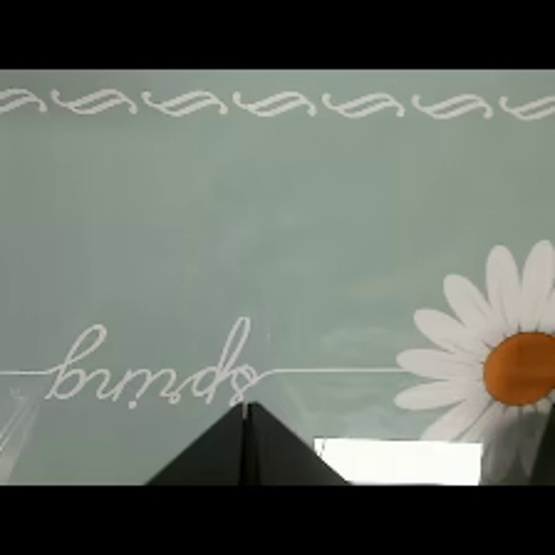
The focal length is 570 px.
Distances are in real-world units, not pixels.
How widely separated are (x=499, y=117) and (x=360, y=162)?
61mm

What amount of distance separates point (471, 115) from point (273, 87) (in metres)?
0.085

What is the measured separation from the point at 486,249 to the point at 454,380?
0.220ft

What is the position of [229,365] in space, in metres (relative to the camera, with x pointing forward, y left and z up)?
(0.278, 0.006, -0.028)

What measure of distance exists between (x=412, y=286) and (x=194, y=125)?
123 mm

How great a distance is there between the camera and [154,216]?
0.825ft

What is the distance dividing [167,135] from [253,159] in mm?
38

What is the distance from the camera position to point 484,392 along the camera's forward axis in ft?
0.934

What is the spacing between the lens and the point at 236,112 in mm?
238

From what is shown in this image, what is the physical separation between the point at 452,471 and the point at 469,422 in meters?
0.029

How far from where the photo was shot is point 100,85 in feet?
0.759

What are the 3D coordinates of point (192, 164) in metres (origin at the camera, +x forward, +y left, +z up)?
(0.244, 0.021, 0.062)

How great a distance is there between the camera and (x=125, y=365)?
0.276m

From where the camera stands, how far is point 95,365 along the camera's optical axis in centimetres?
27.5

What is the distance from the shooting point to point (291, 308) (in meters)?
0.269

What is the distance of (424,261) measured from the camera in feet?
0.862

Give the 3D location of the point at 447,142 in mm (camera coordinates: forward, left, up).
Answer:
(245, -89, 71)

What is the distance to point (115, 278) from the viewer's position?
0.855 feet
